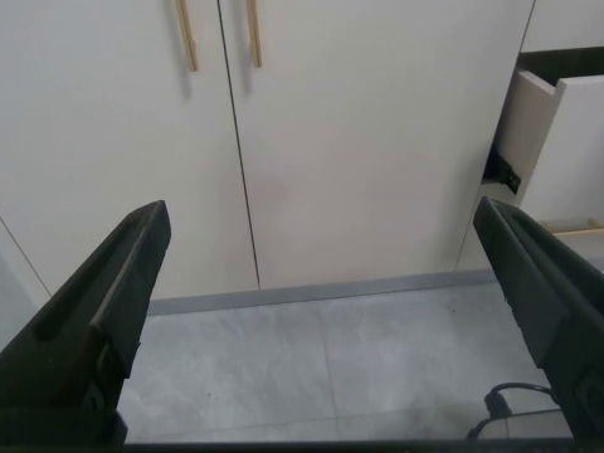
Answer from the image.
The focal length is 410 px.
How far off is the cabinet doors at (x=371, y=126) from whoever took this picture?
64 cm, roughly.
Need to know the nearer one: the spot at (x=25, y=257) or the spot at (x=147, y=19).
Going with the spot at (x=147, y=19).
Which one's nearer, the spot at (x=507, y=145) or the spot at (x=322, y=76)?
It looks like the spot at (x=322, y=76) is nearer.
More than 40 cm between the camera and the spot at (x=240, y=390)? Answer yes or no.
Yes
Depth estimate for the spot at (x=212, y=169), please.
Looks like 66 cm.
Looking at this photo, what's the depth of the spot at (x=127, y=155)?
About 62 cm.
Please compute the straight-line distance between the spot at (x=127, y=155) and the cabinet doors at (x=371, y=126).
Looks like 38 cm.
